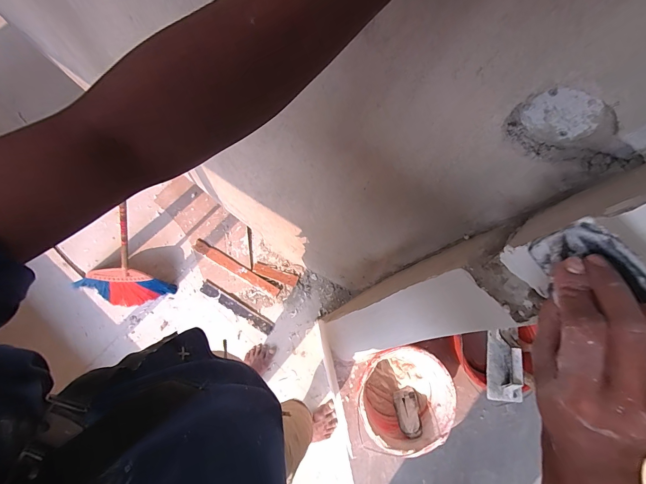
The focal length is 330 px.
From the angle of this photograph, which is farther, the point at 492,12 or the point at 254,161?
the point at 254,161

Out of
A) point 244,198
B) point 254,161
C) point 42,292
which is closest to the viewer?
point 254,161

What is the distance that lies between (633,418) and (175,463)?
30.5cm

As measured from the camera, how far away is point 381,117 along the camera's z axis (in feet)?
1.276

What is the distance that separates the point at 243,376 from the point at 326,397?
2.661 ft

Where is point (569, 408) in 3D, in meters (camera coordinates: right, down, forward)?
(0.150, 0.101, 0.198)

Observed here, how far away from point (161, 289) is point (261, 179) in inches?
33.03

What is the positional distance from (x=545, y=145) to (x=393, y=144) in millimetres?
165

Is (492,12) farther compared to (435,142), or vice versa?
(435,142)

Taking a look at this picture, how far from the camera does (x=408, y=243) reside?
2.185 ft

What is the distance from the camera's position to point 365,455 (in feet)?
3.435

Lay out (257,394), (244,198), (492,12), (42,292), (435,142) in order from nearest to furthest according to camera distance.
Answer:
(492,12) < (435,142) < (257,394) < (244,198) < (42,292)

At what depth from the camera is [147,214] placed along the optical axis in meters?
1.434

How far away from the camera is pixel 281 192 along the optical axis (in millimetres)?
776

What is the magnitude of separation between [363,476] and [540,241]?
107.3 cm

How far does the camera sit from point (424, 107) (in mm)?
342

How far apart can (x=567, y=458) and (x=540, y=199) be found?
255 millimetres

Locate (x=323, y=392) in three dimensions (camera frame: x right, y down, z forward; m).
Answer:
(0.000, 0.590, 1.279)

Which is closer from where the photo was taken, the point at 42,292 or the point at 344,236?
the point at 344,236

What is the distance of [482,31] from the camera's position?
25.1 centimetres

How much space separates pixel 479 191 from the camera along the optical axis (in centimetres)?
41.2

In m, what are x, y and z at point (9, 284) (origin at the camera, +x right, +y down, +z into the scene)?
(-0.197, 0.027, 0.205)

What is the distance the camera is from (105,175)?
214 mm
